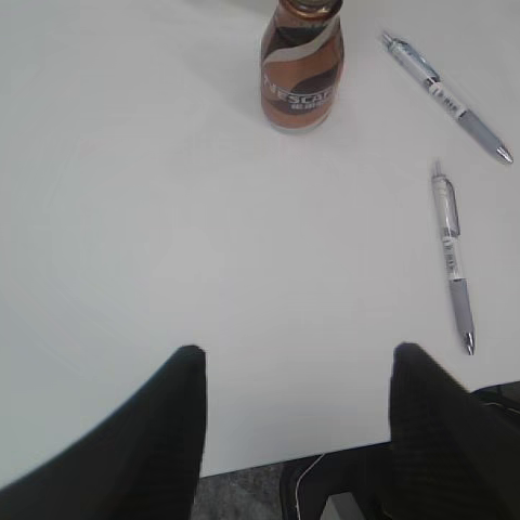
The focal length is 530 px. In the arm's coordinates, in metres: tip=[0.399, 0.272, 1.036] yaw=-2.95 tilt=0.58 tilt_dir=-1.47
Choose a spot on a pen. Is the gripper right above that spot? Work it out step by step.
Pen: at (400, 49)
Where the gripper would land: (269, 364)
Offset right in the image ≈ 0.103 m
Offset up in the image ≈ 0.255 m
Image right, in the arm's axes = (cos(yaw), sin(yaw)) = (cos(-2.95), sin(-2.95)) = (-0.982, -0.190)
Image up, in the arm's axes = (-sin(yaw), cos(yaw)) = (0.190, -0.982)
Move = offset right × image right + offset up × image up = 0.103 × (-0.982, -0.190) + 0.255 × (0.190, -0.982) = (-0.053, -0.270) m
New position = tip + move = (0.399, 0.272) + (-0.053, -0.270) = (0.346, 0.002) m
Length of the move = √((-0.053)² + (-0.270)²) = 0.275 m
Lined up (within 0.02 m)? 0.275 ≥ 0.02, so no
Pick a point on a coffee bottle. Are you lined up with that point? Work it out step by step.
Coffee bottle: at (303, 40)
Where the gripper would land: (269, 364)
Offset right in the image ≈ 0.014 m
Offset up in the image ≈ 0.189 m
Image right, in the arm's axes = (cos(yaw), sin(yaw)) = (cos(-2.95), sin(-2.95)) = (-0.982, -0.190)
Image up, in the arm's axes = (-sin(yaw), cos(yaw)) = (0.190, -0.982)
Move = offset right × image right + offset up × image up = 0.014 × (-0.982, -0.190) + 0.189 × (0.190, -0.982) = (0.022, -0.188) m
New position = tip + move = (0.399, 0.272) + (0.022, -0.188) = (0.421, 0.084) m
Length of the move = √(0.022² + (-0.188)²) = 0.189 m
Lined up (within 0.02 m)? 0.189 ≥ 0.02, so no
